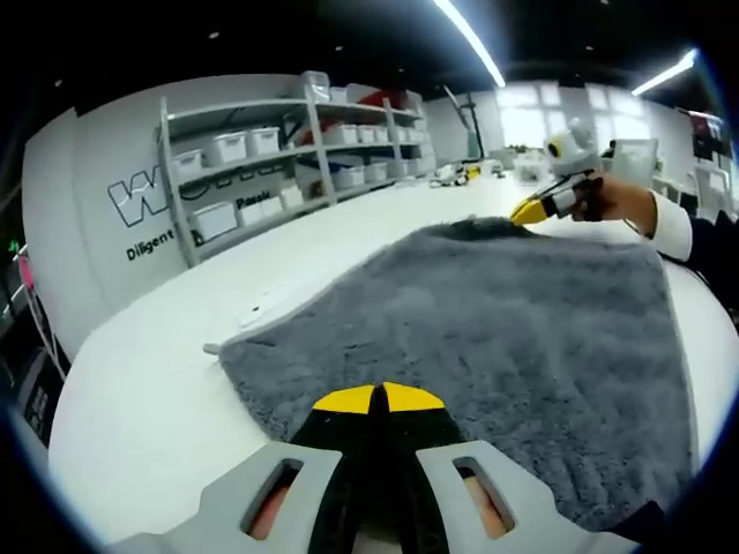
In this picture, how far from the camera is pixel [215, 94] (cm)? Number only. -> 164.5
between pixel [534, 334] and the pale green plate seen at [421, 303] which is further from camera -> Not visible.
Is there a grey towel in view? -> Yes.
